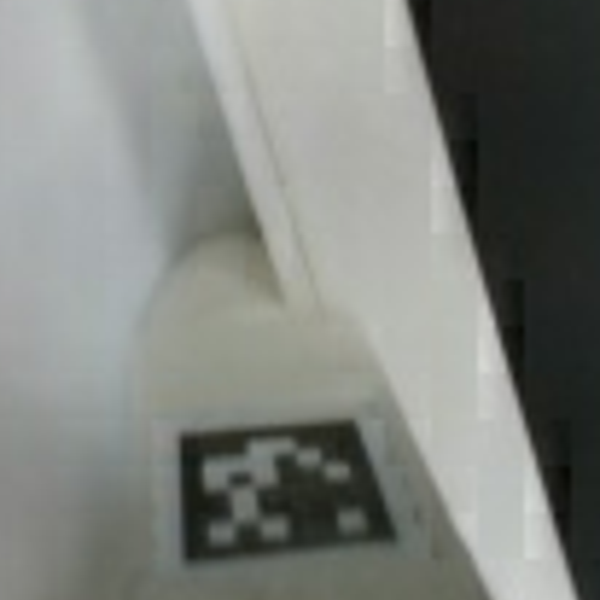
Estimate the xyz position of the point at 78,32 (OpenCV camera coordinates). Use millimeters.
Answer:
(-34, -23, 142)

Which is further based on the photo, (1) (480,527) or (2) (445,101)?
(2) (445,101)

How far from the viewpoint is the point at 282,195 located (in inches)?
4.82

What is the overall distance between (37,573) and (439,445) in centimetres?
7.0

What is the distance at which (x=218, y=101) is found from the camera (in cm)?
14.7

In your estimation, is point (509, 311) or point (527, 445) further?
point (509, 311)

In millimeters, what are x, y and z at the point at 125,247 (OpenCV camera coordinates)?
(-28, -5, 148)

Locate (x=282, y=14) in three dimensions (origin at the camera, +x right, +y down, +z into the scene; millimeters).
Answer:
(-2, -21, 119)

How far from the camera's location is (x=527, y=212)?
0.522ft

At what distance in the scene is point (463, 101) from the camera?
0.155 m

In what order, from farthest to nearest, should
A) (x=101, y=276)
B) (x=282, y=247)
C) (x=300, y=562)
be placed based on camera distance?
(x=101, y=276), (x=282, y=247), (x=300, y=562)

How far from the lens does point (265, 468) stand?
0.089 metres

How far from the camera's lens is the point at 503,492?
0.133 m

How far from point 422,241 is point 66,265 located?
0.192ft

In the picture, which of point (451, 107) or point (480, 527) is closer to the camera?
point (480, 527)

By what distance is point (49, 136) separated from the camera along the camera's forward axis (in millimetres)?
144

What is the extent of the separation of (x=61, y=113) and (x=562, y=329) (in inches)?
3.45

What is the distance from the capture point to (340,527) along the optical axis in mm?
83

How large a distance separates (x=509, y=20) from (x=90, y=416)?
0.078m

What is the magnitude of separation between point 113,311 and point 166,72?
0.077 feet

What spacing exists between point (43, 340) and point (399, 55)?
0.213ft

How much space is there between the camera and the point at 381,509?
0.085 meters

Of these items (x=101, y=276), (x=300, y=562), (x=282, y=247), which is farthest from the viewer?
(x=101, y=276)
